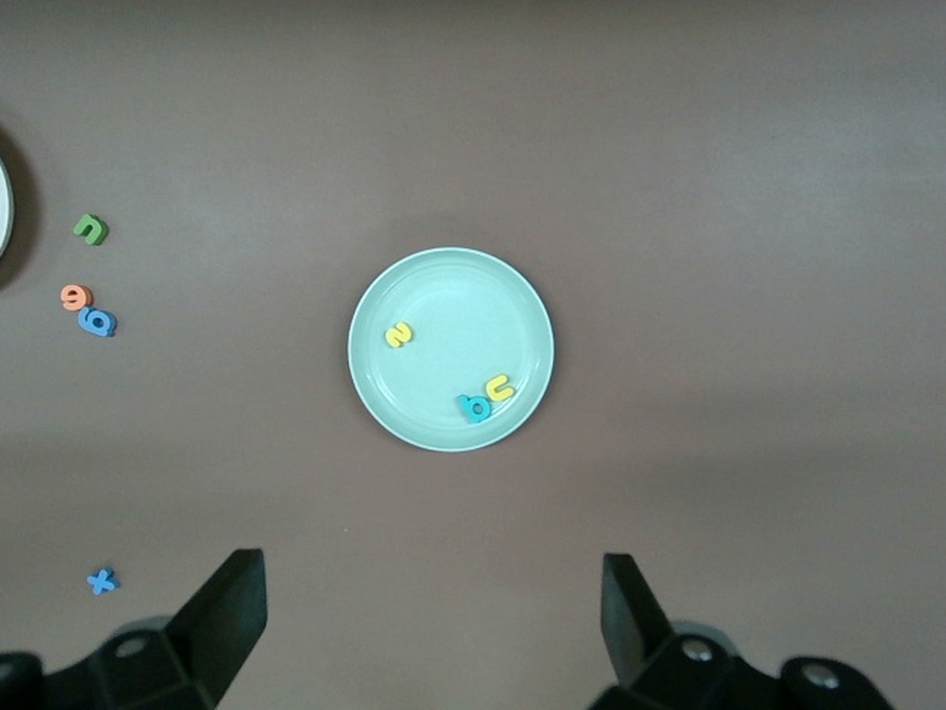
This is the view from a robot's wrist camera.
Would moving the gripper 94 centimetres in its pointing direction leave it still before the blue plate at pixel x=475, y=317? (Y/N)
N

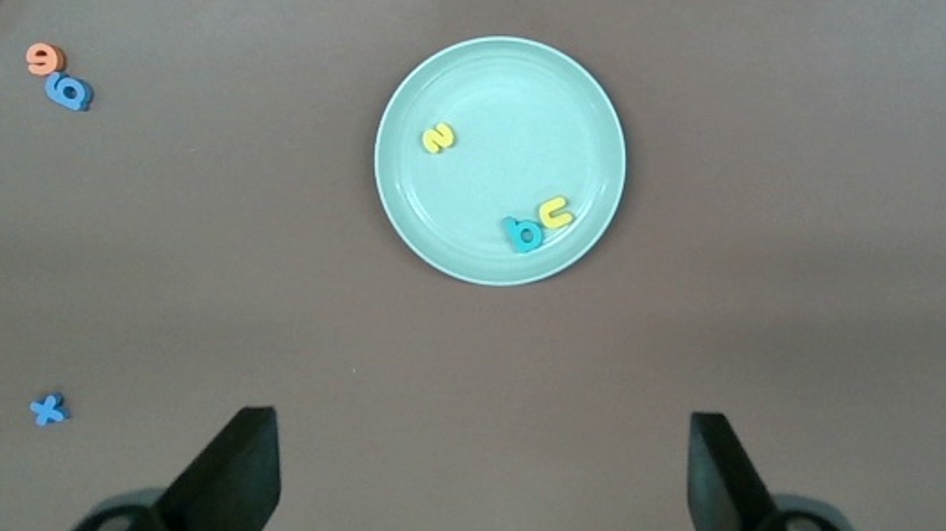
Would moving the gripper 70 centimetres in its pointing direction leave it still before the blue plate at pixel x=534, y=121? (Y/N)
N

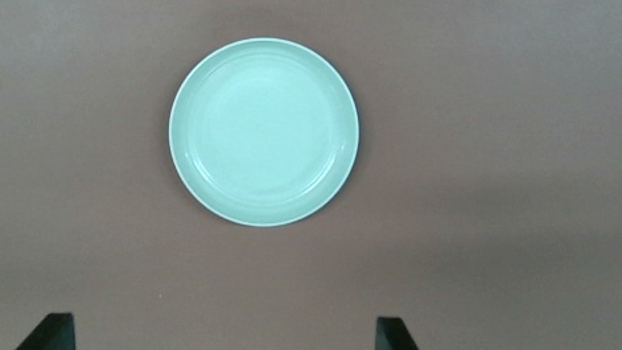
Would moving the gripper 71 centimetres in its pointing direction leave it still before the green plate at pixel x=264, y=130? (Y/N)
N

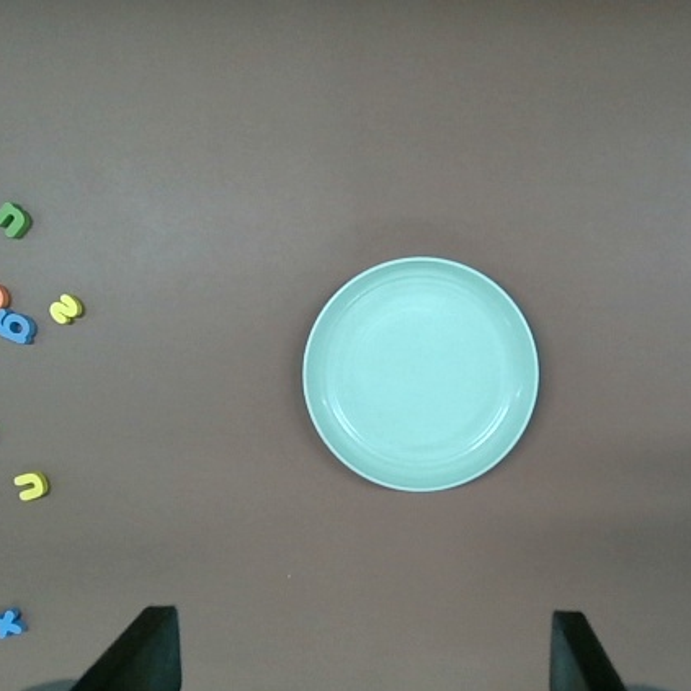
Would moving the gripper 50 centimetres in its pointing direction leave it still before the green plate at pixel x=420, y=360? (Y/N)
N

